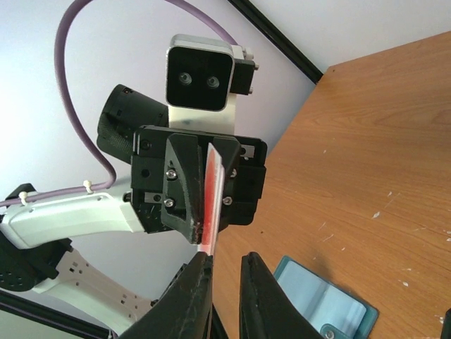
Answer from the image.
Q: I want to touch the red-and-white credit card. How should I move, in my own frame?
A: It's 0.9 cm left, 0.0 cm up and 3.2 cm forward.
